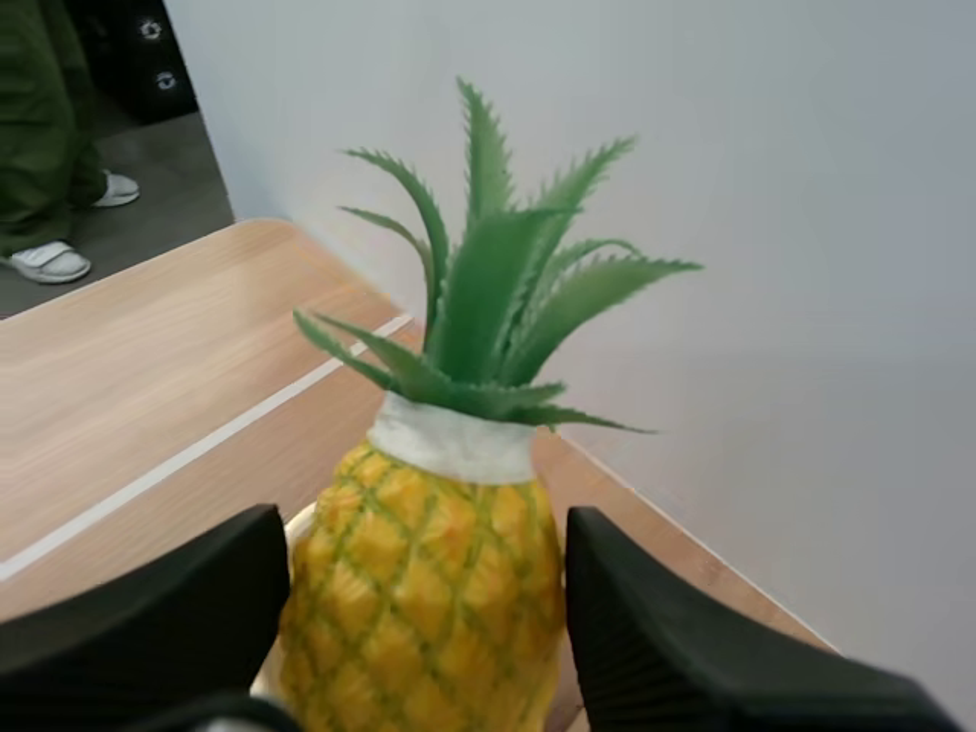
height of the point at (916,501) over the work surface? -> 6.3 inches
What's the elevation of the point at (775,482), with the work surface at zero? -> 4.3 inches
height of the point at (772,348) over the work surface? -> 7.6 inches
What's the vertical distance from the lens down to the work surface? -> 15.6 inches
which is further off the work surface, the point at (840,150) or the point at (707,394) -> the point at (840,150)
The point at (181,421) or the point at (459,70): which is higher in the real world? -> the point at (459,70)
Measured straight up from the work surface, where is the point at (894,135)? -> 12.2 inches
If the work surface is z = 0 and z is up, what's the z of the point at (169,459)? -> 0.0 inches
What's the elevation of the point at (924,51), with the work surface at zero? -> 13.3 inches
